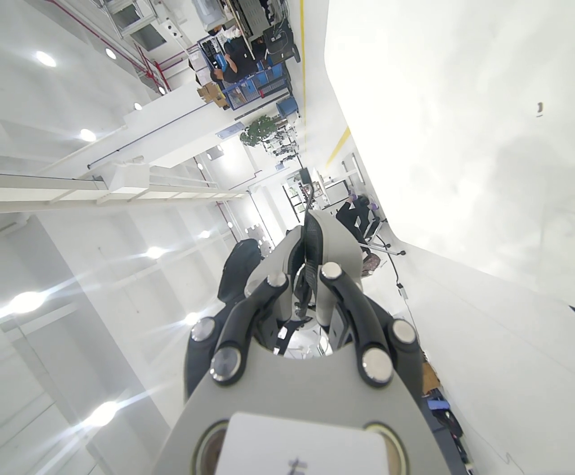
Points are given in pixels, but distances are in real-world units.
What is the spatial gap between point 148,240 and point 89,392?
295.5cm

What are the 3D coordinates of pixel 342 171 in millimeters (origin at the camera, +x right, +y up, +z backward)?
(714, 944, -3754)

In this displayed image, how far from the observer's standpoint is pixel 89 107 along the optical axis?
4525mm

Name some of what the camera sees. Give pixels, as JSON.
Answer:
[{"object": "zip tie", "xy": [305, 176]}]

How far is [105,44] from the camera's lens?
5006 mm

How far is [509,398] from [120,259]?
6.383 metres

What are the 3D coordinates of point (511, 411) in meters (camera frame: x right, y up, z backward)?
(1.771, -1.621, -1.699)

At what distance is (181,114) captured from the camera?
192.99 inches

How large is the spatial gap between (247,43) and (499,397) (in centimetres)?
557.0

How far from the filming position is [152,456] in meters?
3.441

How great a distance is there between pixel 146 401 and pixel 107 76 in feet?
23.884

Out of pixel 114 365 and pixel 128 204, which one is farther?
pixel 128 204

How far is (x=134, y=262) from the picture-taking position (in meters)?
4.581

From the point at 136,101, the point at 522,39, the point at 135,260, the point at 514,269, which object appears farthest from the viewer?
the point at 136,101

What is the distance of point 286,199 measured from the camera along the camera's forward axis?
6991 millimetres

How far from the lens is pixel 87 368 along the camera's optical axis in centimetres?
353.7

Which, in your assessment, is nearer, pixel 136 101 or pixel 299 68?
pixel 299 68

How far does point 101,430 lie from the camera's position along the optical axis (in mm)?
3281
